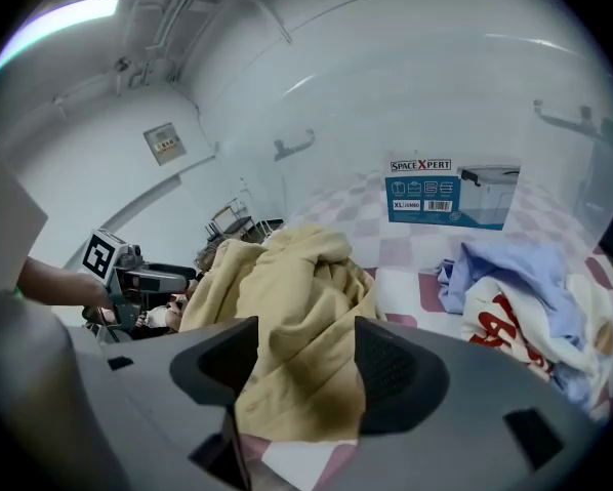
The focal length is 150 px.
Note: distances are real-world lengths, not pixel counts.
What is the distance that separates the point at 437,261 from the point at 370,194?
1.204ft

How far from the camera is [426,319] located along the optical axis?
0.556 ft

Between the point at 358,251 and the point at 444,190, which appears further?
the point at 358,251

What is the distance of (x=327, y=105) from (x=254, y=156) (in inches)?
43.62

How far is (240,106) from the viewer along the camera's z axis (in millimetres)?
1368

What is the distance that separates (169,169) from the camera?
1.53m

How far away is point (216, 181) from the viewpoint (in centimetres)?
210.6

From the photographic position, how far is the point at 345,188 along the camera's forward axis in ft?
2.14

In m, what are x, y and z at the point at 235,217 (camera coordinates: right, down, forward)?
(-1.138, -0.441, 2.318)

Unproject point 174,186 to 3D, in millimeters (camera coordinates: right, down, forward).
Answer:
(-1793, -807, 1644)

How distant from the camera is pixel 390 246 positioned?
30.3cm

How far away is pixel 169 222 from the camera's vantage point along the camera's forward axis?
1667 millimetres

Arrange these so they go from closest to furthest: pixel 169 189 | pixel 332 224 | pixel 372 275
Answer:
1. pixel 372 275
2. pixel 332 224
3. pixel 169 189

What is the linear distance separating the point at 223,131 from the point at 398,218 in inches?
97.20

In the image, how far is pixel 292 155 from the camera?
156.9cm

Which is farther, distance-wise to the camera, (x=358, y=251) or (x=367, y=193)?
(x=367, y=193)

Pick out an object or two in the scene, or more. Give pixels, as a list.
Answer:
- yellow garment (290,285)

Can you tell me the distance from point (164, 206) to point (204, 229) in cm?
66.0
